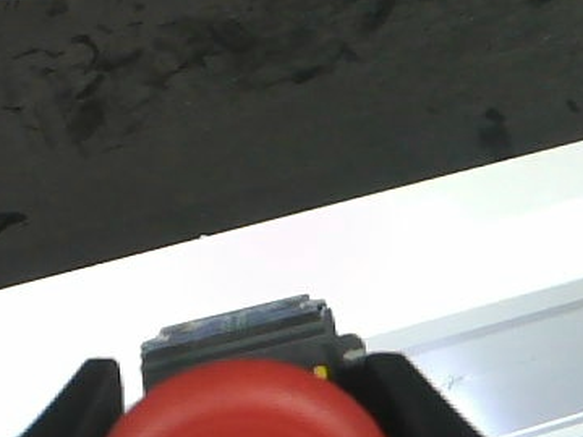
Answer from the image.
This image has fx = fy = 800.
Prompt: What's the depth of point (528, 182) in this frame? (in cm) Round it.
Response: 34 cm

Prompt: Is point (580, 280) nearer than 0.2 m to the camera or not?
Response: nope

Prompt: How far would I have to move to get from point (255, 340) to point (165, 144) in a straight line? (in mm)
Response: 261 mm

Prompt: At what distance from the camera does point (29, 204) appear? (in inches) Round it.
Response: 14 in

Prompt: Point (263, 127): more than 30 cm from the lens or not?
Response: yep

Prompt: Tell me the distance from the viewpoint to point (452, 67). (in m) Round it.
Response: 0.41 m

